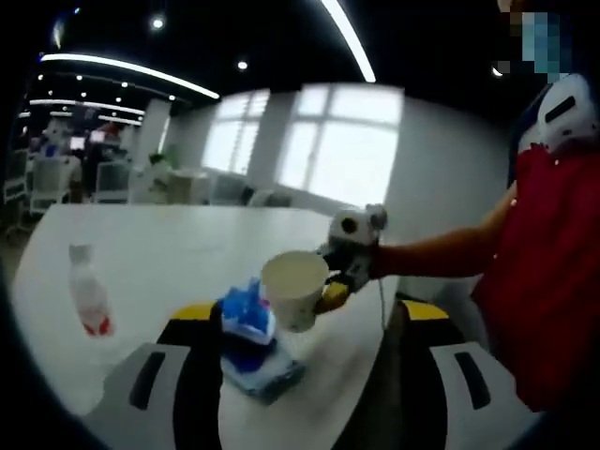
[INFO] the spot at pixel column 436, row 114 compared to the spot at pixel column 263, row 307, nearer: spot at pixel column 263, row 307
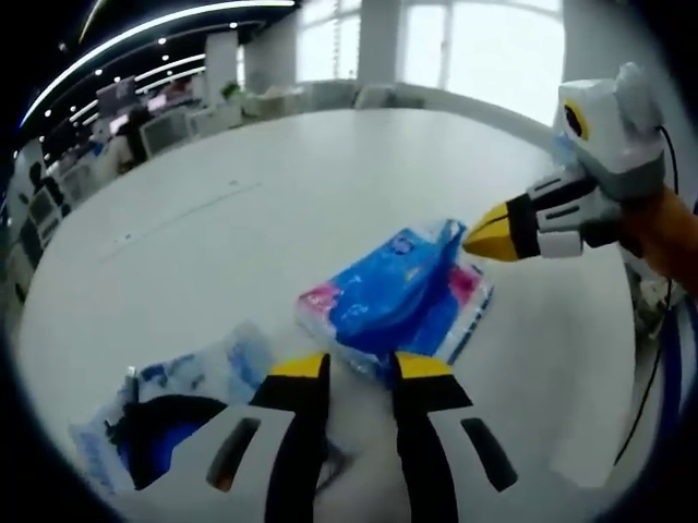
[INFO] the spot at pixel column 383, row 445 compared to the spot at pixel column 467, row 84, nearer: spot at pixel column 383, row 445
